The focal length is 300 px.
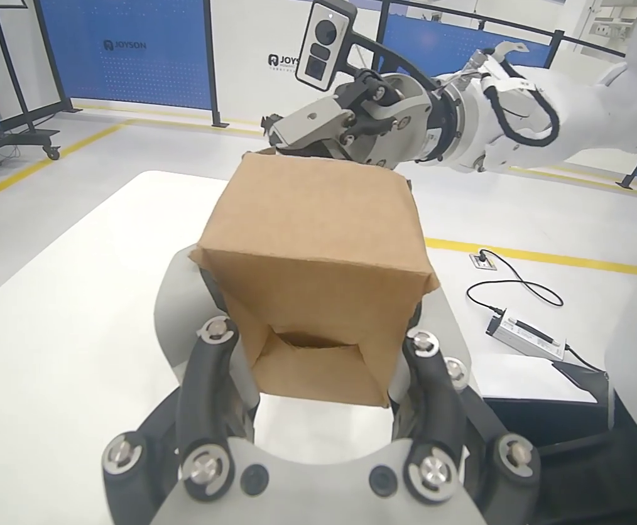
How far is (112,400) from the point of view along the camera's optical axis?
10.82 inches

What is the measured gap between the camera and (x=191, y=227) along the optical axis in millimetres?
516

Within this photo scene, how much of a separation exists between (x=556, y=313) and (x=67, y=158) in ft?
10.40

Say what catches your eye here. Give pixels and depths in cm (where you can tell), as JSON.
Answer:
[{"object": "black cable", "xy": [517, 281]}, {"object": "black wheeled stand", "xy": [13, 139], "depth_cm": 189.7}]

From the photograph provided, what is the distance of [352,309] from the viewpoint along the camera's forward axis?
0.360 ft

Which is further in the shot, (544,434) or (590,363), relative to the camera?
(590,363)

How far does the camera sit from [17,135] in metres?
1.91

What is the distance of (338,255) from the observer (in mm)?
100

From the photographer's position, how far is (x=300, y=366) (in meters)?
0.13

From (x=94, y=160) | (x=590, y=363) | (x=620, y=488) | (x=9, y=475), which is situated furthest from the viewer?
(x=94, y=160)

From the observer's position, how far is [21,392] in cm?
26.4

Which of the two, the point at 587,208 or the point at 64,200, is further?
the point at 587,208

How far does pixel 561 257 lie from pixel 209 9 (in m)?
3.22

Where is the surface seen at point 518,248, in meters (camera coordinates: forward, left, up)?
(1.809, -1.237, 0.084)

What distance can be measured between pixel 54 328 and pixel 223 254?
1.162 ft

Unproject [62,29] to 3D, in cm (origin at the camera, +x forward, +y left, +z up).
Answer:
(248.3, 226.8, 206.4)

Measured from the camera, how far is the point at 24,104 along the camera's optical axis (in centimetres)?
236.5

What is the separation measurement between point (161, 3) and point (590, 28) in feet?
15.45
